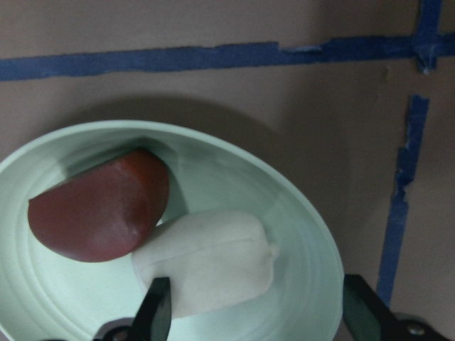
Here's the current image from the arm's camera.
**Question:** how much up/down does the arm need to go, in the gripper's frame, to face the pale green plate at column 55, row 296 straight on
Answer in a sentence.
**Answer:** In the end effector frame, the vertical misalignment between the approach axis and the pale green plate is 0.024 meters down.

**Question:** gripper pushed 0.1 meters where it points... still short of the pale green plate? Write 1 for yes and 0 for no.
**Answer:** 0

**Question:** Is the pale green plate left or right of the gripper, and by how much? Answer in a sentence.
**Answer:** Measured left/right from the fingertips, the pale green plate sits 0.120 meters left.

